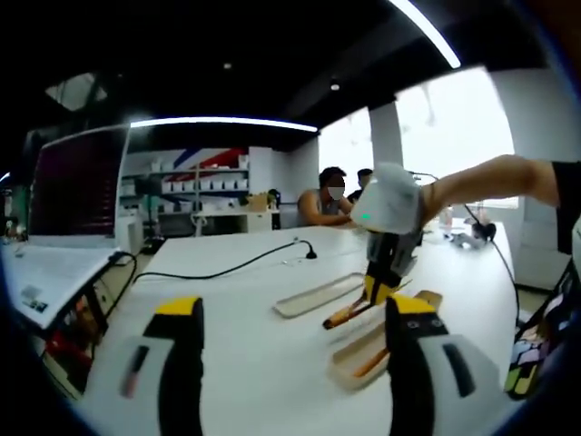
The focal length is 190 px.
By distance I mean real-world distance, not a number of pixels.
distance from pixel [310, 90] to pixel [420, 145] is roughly 6.6 ft
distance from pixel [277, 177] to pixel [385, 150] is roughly 11.1 ft
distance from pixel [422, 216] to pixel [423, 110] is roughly 9.4 ft
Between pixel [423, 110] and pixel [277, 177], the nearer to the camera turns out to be pixel [423, 110].
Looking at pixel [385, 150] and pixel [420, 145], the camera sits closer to pixel [420, 145].
